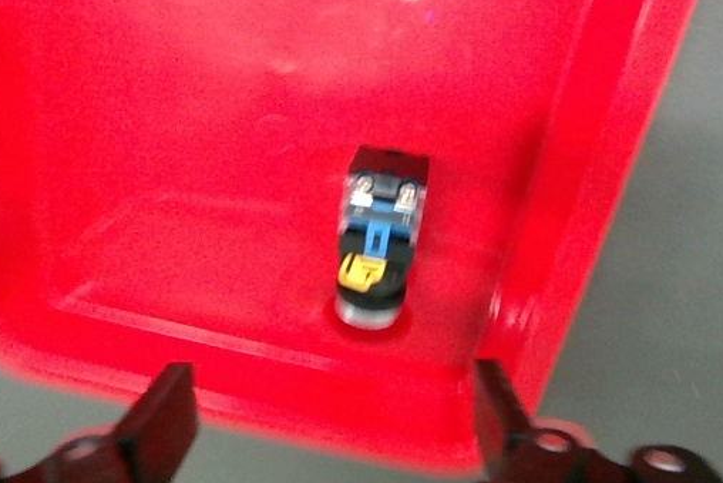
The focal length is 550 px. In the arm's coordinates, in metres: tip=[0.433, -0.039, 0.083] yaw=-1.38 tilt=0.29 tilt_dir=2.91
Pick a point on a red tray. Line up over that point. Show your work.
Red tray: pixel (171, 37)
Going straight down, the gripper lands at: (358, 311)
Error right in the image ≈ -0.078 m
Error up in the image ≈ 0.100 m
Image right, in the arm's axes = (cos(yaw), sin(yaw)) = (cos(-1.38), sin(-1.38)) = (0.190, -0.982)
Image up, in the arm's axes = (-sin(yaw), cos(yaw)) = (0.982, 0.190)
Move = error right × image right + error up × image up = -0.078 × (0.190, -0.982) + 0.100 × (0.982, 0.190) = (0.083, 0.096) m
New position = tip + move = (0.433, -0.039) + (0.083, 0.096) = (0.516, 0.057) m
Distance to move = √(0.083² + 0.096²) = 0.127 m
Already lined up (within 0.02 m)? 0.127 ≥ 0.02, so no
